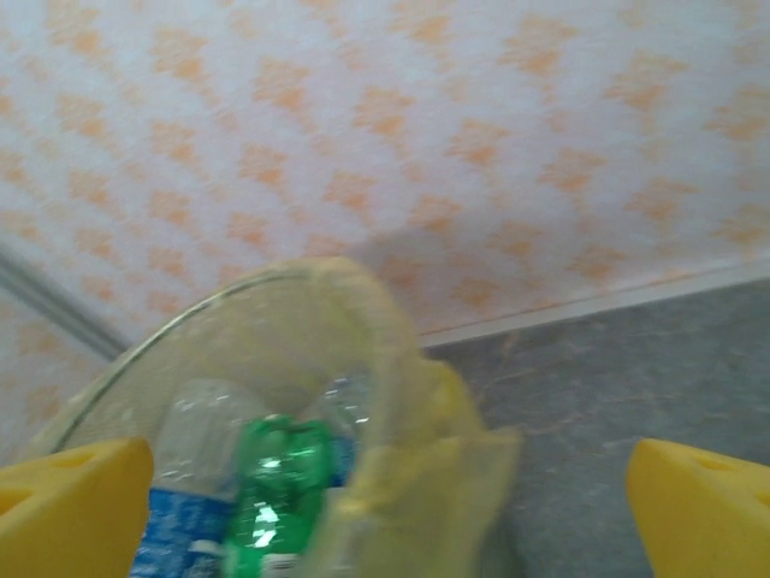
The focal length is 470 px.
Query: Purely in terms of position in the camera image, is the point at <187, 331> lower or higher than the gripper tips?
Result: higher
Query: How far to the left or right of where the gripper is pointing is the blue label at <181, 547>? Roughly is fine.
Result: left 12 centimetres
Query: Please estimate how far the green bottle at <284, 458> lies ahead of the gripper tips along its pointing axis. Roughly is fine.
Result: around 14 centimetres
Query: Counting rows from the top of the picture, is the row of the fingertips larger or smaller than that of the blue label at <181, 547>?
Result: smaller
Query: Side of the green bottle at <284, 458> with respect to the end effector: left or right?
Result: left
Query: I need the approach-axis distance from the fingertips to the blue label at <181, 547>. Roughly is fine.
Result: around 11 centimetres
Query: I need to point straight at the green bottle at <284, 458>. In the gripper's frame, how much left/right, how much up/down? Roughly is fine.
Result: left 6 centimetres, then down 14 centimetres
